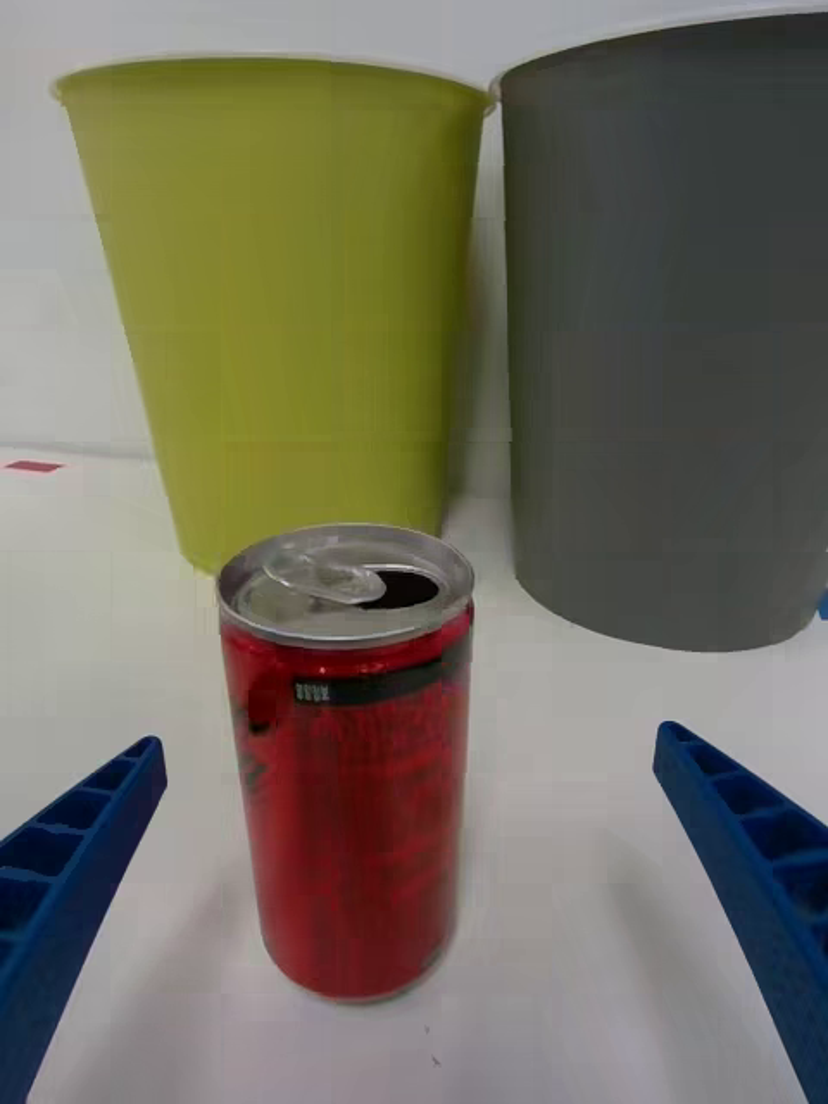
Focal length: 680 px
longest side of the can:
11.1 cm
the can width across:
4.8 cm
depth at the can:
12.7 cm
